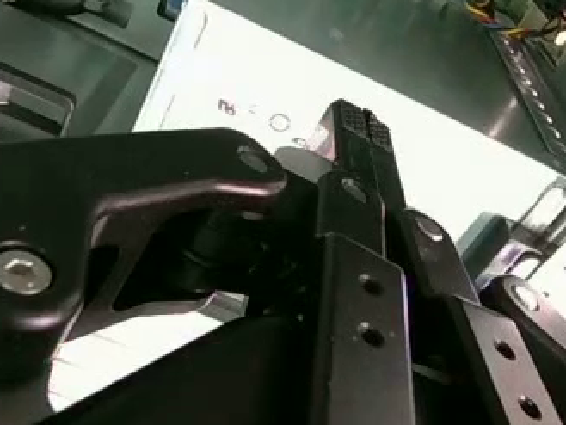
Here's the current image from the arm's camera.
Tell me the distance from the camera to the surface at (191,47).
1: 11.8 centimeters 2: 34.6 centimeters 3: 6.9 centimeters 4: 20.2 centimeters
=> 4: 20.2 centimeters
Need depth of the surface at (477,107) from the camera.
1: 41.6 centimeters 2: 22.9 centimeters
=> 2: 22.9 centimeters
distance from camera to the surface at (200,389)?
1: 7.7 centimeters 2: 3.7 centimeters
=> 1: 7.7 centimeters
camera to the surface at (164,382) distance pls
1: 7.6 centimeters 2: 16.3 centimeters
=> 1: 7.6 centimeters
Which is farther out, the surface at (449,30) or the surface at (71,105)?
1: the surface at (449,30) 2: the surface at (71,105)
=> 1: the surface at (449,30)
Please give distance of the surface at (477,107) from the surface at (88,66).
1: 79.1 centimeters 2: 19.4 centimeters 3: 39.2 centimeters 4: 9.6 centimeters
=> 2: 19.4 centimeters
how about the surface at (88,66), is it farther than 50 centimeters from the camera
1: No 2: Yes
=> 1: No
